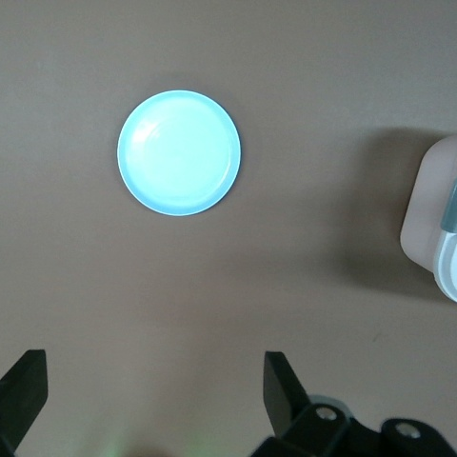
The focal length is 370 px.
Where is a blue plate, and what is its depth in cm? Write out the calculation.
Pixel: (178, 143)
Edges: (178, 90), (178, 215)
Size in pixels = 215 - 90 = 125 px
Real size ≈ 18.5 cm
Depth = focal length · real size / size in pixels = 370 · 18.5 / 125 = 54.8 cm
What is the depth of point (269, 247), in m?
0.592
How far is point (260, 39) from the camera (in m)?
0.532
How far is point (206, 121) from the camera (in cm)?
55.2
